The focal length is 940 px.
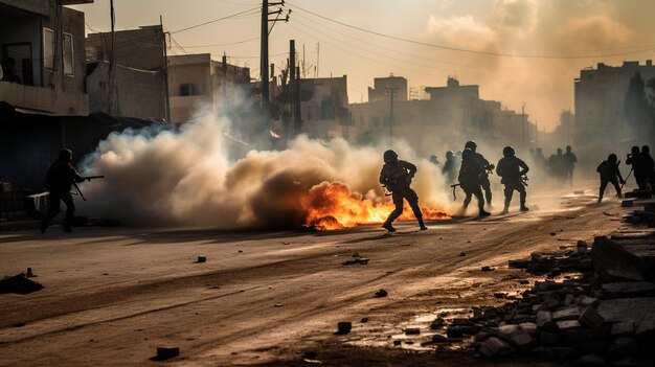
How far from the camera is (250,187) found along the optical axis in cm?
2456

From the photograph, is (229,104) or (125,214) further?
(229,104)

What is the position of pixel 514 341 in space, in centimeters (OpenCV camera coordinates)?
(124, 105, 623)

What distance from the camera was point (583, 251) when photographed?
1144cm

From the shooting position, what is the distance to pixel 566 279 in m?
9.61

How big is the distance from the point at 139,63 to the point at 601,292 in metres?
54.5

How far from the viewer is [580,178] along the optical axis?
259 feet

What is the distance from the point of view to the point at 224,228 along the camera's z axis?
74.1 ft

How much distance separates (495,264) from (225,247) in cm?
572

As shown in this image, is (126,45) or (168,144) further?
(126,45)

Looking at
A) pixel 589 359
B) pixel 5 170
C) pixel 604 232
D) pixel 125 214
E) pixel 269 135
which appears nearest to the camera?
pixel 589 359

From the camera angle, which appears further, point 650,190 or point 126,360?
point 650,190

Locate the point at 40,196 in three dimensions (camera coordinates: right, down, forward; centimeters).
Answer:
(-792, 35, 2597)

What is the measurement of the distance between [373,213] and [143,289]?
14129 millimetres

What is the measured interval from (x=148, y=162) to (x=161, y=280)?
1744 cm

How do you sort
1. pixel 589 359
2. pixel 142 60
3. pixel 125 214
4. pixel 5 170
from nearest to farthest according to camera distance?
pixel 589 359, pixel 125 214, pixel 5 170, pixel 142 60

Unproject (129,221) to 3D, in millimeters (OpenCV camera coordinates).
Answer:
(-5546, 1054, 26344)

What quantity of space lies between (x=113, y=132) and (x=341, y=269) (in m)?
22.9

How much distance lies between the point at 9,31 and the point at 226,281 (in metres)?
27.8

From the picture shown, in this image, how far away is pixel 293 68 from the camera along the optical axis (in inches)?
1875

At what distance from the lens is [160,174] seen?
2784 cm

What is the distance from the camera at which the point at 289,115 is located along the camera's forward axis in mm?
76125

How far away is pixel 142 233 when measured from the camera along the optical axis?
21250mm
